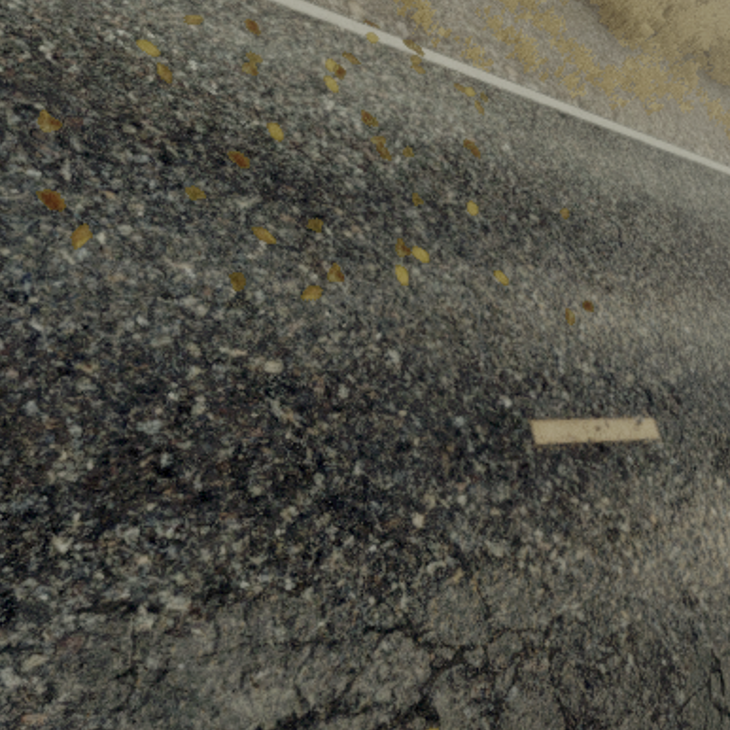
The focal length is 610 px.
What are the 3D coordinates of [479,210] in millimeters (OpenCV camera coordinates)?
(949, -1291, 5012)

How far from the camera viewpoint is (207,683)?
2763mm

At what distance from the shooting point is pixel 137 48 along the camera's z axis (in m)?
3.77

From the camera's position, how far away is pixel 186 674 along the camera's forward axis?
2730mm

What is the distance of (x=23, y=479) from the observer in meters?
2.62

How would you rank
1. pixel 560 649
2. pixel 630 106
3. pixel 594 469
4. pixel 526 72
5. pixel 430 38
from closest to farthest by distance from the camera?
pixel 560 649 < pixel 594 469 < pixel 430 38 < pixel 526 72 < pixel 630 106

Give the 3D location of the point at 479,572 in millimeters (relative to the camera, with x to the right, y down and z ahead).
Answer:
(696, 1258, 3757)

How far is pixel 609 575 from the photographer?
434cm

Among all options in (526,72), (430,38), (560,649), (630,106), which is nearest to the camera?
(560,649)

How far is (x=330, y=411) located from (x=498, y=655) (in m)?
1.74

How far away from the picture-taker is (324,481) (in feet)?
11.1

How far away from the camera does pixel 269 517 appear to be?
316 centimetres

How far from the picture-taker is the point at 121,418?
2.92 metres

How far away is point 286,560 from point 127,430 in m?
1.04

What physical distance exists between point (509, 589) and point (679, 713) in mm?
1680

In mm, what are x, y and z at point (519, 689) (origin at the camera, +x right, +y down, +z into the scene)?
(903, 1900, 3645)

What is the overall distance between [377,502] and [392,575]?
41 cm

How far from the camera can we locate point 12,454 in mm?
2630

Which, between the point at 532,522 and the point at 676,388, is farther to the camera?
the point at 676,388

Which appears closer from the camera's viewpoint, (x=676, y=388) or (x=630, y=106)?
(x=676, y=388)

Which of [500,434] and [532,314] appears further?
[532,314]

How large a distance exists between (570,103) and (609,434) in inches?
164

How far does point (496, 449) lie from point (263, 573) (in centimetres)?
184
